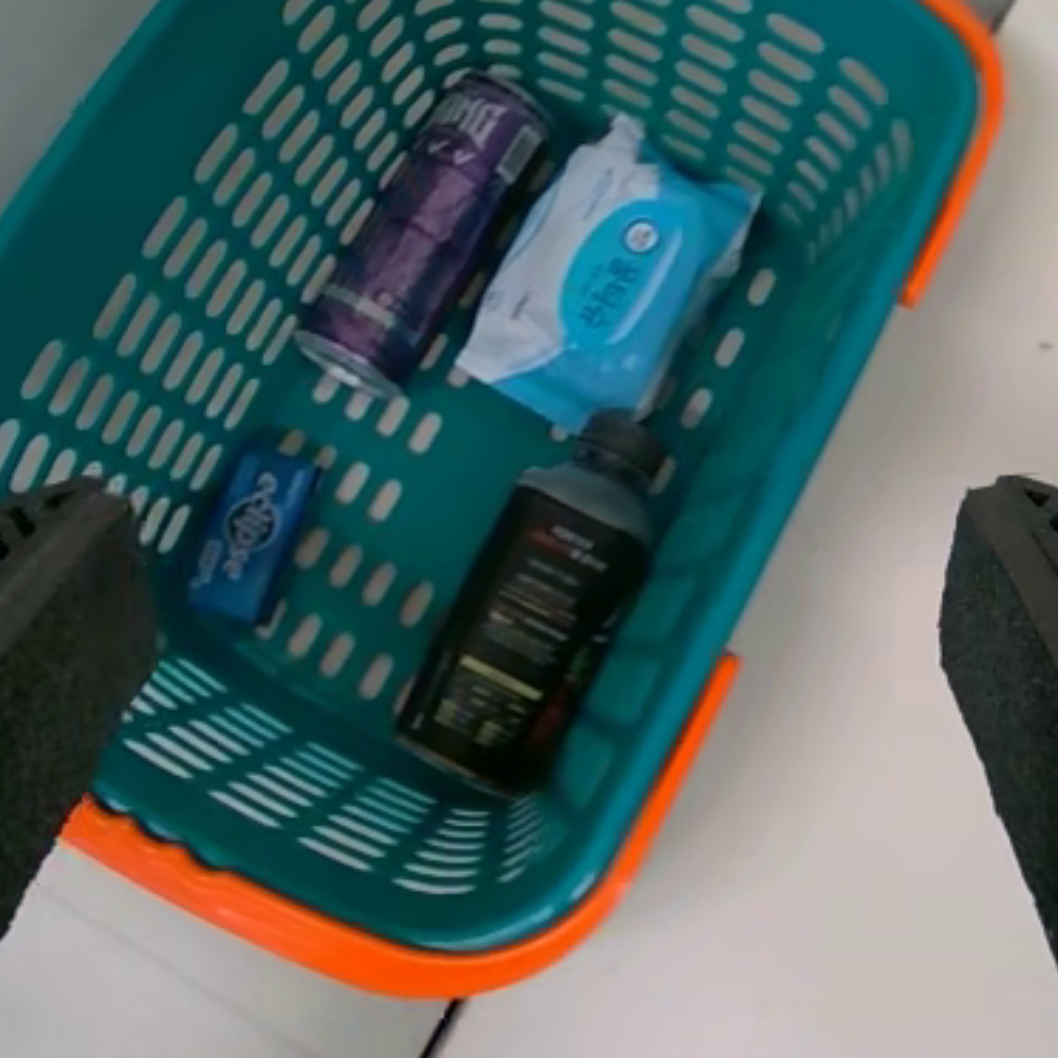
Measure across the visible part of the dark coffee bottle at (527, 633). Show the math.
Physical size: about 16.1 cm
Edge pixels: (458, 773), (633, 423)
Size in the image = sqrt((633 - 458)^2 + (773 - 423)^2) = 391 px
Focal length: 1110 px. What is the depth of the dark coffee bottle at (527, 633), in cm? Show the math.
Depth = focal length * physical size / size in the image = 1110 * 16.1 / 391 = 45.7 cm
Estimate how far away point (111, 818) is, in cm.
31.5
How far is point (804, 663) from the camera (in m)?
0.377
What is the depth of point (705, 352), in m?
0.545
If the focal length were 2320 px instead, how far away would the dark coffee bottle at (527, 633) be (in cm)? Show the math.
Depth = focal length * physical size / size in the image = 2320 * 16.1 / 391 = 95.5 cm
